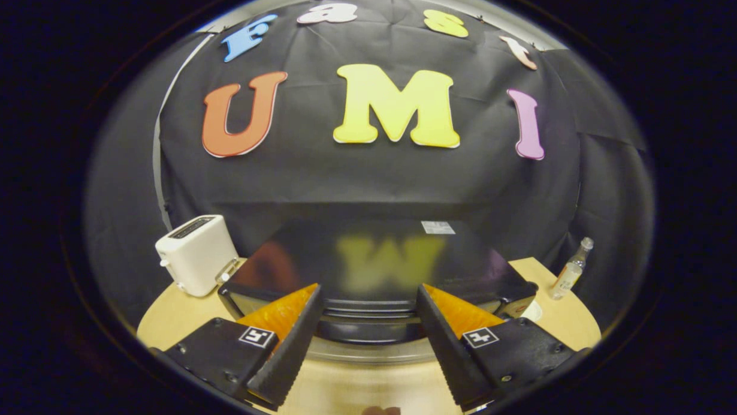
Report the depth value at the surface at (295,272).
Roughly 180 millimeters

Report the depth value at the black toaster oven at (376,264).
Roughly 200 millimeters

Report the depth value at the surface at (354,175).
Roughly 484 millimeters

